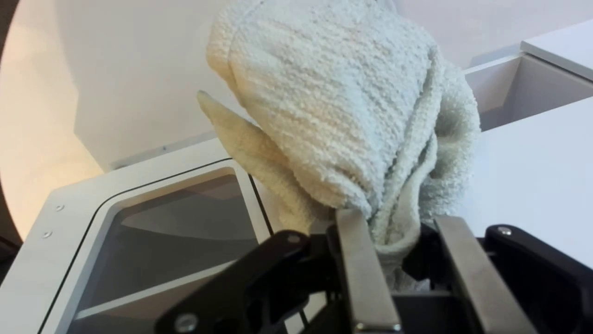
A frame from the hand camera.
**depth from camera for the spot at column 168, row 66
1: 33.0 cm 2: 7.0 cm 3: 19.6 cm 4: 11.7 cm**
1

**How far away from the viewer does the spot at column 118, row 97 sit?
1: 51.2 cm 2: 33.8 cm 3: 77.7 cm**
2

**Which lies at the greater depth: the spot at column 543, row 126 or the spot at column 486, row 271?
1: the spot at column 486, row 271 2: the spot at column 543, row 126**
2

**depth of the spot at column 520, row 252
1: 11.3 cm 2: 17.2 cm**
1

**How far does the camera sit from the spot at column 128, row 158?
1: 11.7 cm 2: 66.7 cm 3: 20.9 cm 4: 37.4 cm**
4

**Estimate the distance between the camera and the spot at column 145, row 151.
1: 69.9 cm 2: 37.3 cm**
2

